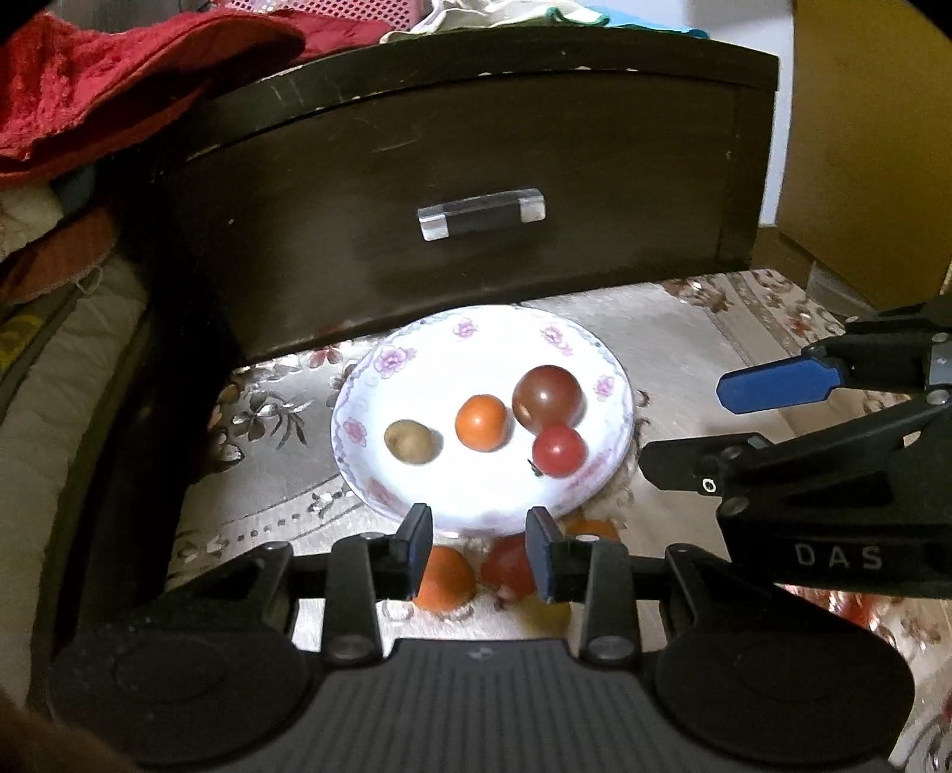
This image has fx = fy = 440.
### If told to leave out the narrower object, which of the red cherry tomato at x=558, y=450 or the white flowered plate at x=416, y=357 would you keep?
the white flowered plate

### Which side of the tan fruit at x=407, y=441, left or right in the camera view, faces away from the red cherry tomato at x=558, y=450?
left

